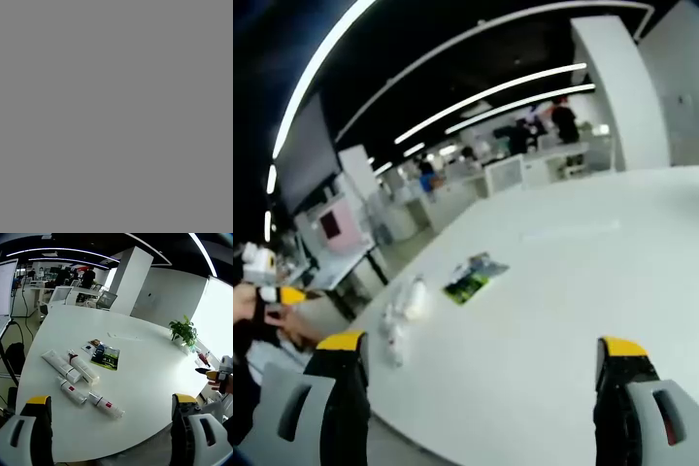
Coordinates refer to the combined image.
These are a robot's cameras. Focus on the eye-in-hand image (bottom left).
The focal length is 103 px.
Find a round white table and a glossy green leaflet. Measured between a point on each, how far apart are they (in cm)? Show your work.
Round white table: pixel (159, 373), depth ≈ 49.9 cm
Glossy green leaflet: pixel (105, 358), depth ≈ 46.5 cm
Gap in the image plane ≈ 30.1 cm
Depth gap = 49.9 − 46.5 = 3.4 cm
Distance = √(gap in the image plane² + depth gap²) = √(30.1² + 3.4²) = 30.3 cm
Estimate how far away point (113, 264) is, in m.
4.641
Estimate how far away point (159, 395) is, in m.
0.381
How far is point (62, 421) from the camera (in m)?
0.200
